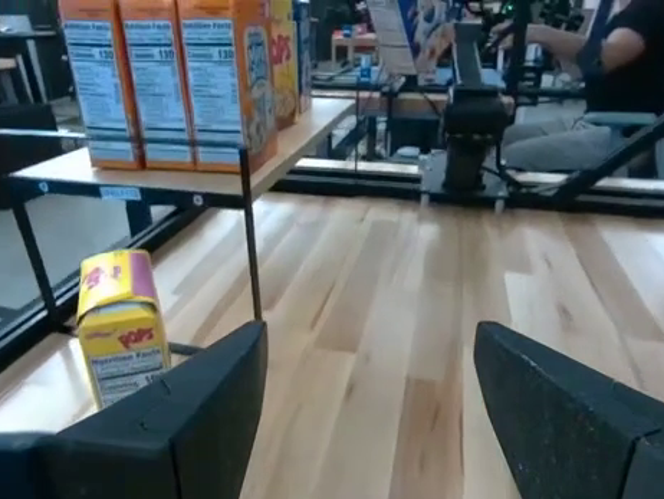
Input: Measure how far the orange box at pixel (x=94, y=35) sits above or below the gripper's centerline in the wrist view. Use cm.
Output: You need 9.4 centimetres up.
Input: The gripper needs to line up with the orange box at pixel (x=94, y=35); what side-to-side move does that take in cm?
Output: Around 17.6 centimetres to the left.
Input: How far should the end effector advance along its axis to be level with the orange box at pixel (x=94, y=35) in cm?
Output: Around 25.3 centimetres forward.
Input: How far should the hand move laterally to line up with the yellow box at pixel (x=120, y=318) in cm?
Output: Probably 12.0 centimetres to the left.
Input: How much farther forward along the approach axis is the yellow box at pixel (x=120, y=318) than the fingertips in cm?
Output: Still 11.5 centimetres.
